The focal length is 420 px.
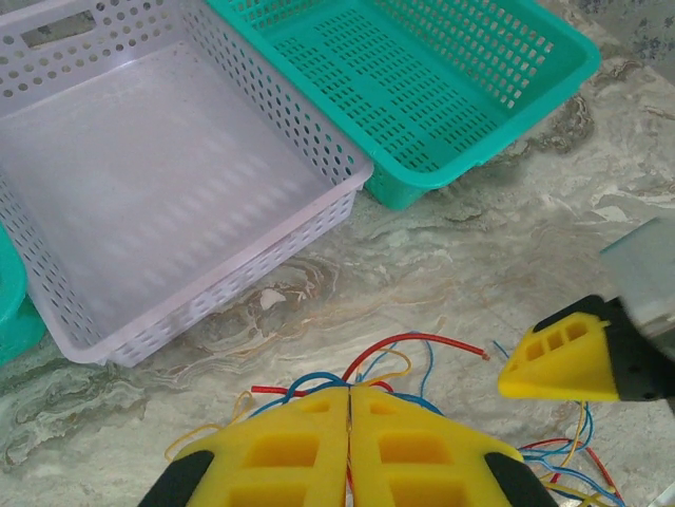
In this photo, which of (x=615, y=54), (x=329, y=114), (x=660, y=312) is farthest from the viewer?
(x=615, y=54)

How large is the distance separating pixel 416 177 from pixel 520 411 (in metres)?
0.209

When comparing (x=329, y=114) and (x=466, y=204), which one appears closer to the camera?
(x=329, y=114)

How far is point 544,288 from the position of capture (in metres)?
0.387

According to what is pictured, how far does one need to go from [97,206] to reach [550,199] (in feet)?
1.482

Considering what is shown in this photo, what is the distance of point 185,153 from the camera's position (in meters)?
0.419

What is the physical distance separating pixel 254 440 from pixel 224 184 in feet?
1.207

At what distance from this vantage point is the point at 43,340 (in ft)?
1.087

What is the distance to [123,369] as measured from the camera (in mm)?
327

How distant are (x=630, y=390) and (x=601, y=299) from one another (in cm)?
5.1

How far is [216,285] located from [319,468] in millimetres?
267

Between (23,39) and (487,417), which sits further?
(23,39)

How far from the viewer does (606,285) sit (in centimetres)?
39.4

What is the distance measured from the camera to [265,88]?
39.6 cm

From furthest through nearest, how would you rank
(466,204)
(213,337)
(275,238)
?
(466,204) > (213,337) > (275,238)

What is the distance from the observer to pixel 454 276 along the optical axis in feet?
1.268

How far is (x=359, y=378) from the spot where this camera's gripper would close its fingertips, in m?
0.255

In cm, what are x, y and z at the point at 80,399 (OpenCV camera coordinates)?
(-20.2, 11.2, 31.5)

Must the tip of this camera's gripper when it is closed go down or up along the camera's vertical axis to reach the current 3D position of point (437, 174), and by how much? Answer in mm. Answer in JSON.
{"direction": "up", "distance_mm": 93}

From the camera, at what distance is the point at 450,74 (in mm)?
497

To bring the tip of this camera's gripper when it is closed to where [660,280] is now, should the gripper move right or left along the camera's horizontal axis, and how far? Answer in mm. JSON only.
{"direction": "right", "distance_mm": 100}

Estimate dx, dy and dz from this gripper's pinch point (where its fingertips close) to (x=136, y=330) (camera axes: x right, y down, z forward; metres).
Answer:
(-0.132, 0.013, 0.167)

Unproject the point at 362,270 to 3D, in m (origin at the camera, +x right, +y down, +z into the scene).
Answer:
(0.018, 0.015, 0.381)

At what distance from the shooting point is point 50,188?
38.9 cm

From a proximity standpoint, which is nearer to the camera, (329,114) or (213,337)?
(329,114)

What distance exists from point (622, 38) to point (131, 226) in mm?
670

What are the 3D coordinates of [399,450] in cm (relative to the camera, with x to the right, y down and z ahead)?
(1.0, 3.4, 7.2)
